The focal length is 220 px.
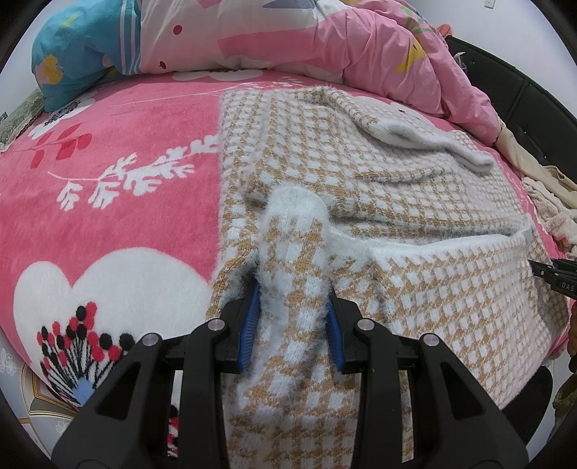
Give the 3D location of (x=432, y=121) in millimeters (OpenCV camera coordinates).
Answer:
(312, -237, 369)

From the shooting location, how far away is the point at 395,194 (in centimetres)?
14.1

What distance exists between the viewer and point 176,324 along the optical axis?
9.8 centimetres

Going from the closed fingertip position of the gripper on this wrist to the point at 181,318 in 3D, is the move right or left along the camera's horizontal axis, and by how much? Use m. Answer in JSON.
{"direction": "left", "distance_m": 0.057}

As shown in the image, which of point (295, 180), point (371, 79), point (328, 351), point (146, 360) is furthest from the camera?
point (371, 79)

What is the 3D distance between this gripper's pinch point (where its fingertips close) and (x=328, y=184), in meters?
0.067

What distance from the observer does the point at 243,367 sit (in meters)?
0.063

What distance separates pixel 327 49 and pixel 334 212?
0.363m

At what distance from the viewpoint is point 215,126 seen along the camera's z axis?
0.203 metres

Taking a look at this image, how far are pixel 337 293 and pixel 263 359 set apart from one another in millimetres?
48

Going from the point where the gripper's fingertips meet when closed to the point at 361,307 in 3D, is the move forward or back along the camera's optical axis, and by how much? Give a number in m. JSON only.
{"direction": "back", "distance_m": 0.028}

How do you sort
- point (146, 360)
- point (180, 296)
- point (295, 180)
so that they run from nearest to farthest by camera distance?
point (146, 360), point (180, 296), point (295, 180)

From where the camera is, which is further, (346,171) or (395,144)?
(395,144)

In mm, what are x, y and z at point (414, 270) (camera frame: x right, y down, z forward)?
(74, 24, 114)

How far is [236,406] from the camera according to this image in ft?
0.212

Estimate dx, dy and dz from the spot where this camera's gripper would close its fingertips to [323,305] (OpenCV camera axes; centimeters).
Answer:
(1.4, -0.3, -4.2)

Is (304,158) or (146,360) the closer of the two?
(146,360)

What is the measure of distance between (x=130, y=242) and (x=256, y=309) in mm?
98

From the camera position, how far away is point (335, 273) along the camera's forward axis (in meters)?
0.109

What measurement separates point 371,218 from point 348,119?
4.39 inches

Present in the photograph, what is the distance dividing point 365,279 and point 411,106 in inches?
18.91

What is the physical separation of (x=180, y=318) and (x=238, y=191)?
78 millimetres

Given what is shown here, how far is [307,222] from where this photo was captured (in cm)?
9.7

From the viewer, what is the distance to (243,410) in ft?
0.208

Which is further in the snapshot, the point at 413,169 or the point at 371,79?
the point at 371,79

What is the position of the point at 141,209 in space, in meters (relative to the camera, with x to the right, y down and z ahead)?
(-0.107, -0.015, 0.133)

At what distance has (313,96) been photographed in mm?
229
